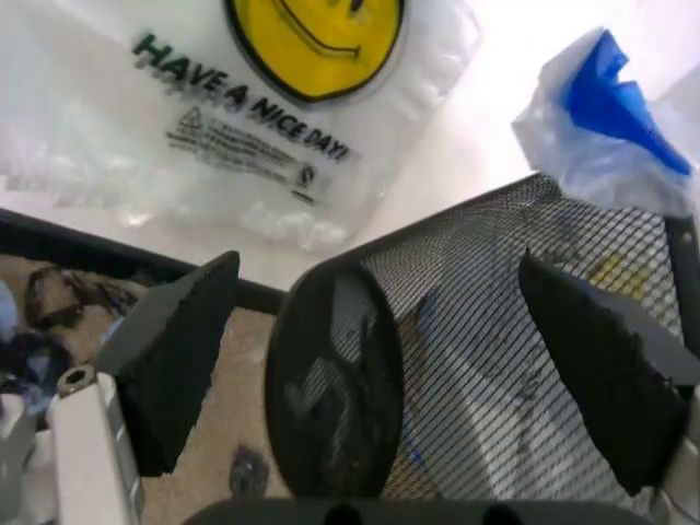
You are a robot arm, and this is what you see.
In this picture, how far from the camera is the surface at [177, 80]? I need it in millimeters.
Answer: 251 mm, roughly.
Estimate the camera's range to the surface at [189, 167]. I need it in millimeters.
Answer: 300 mm or so.
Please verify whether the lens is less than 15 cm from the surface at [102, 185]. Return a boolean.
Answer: False
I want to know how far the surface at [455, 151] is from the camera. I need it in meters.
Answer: About 0.486 m from the camera.
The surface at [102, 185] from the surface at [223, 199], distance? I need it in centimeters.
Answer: roughly 9.7 cm
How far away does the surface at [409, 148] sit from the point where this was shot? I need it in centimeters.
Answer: 41.5 cm, roughly.
